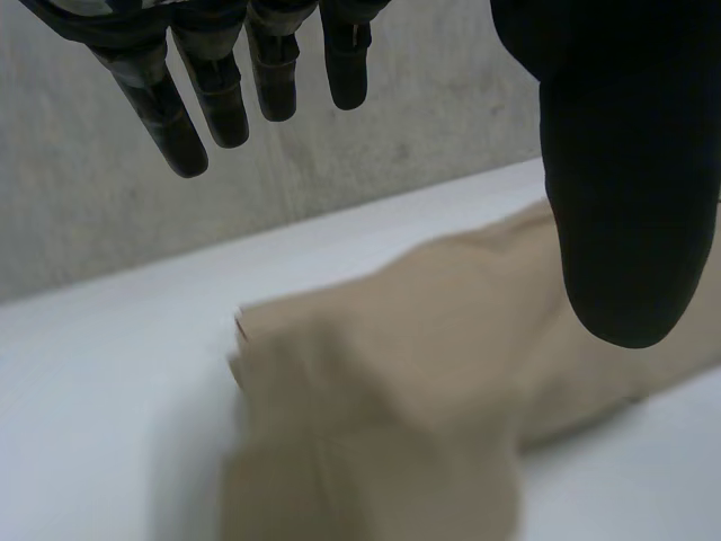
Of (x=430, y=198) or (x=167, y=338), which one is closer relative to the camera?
(x=167, y=338)

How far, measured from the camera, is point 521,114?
0.829 meters

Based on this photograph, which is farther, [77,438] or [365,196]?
[365,196]

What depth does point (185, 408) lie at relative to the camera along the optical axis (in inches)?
14.61

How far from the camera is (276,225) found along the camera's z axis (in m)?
0.691

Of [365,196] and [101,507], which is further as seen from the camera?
[365,196]

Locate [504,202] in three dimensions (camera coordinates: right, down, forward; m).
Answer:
(0.214, -0.108, 0.663)

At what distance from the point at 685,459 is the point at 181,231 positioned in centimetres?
61.9

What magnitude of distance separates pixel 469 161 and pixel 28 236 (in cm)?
69.0

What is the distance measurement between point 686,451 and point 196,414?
14.69 inches

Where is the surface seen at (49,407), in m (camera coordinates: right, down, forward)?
(-0.266, 0.113, 0.372)

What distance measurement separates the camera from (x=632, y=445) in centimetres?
32.1

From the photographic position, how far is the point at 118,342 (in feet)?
1.475

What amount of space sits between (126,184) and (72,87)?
5.01 inches

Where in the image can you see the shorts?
(451,361)

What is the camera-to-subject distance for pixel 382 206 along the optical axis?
0.715m

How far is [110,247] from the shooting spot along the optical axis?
1.984ft

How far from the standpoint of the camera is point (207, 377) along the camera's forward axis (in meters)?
0.399
